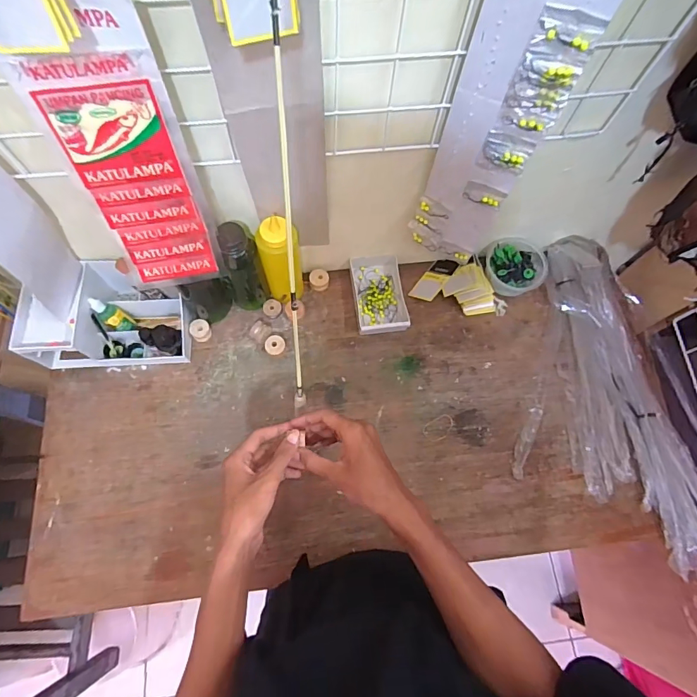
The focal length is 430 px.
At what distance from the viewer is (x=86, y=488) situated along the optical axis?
0.64 meters

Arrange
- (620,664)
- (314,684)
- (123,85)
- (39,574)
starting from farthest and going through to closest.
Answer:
(620,664), (39,574), (123,85), (314,684)

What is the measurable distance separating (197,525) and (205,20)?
0.61m

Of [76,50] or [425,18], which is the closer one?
[76,50]

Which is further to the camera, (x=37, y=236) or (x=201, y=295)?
(x=201, y=295)

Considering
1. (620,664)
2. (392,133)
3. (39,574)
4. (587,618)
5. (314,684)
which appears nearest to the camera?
(314,684)

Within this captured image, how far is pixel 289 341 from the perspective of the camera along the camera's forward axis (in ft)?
2.38

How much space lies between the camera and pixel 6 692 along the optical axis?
1137 mm

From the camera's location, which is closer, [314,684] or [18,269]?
[314,684]

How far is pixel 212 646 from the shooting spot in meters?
0.38

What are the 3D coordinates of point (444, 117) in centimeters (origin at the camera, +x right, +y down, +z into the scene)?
(10.7, -25.8, 48.3)

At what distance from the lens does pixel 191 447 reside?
0.67m

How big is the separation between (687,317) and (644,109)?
380 mm

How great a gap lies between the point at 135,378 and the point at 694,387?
92.4 centimetres

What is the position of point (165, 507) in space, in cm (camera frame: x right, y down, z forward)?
(-27.2, 23.6, 63.9)

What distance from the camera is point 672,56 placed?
1.458 ft

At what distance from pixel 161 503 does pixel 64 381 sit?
10.43 inches

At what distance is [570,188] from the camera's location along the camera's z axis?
63.9 cm

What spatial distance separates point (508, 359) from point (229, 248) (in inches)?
19.09

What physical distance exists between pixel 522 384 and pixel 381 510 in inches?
15.38

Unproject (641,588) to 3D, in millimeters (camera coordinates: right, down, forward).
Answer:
(594, 488, 896)

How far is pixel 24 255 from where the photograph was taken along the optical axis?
514mm

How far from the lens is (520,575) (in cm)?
131.8
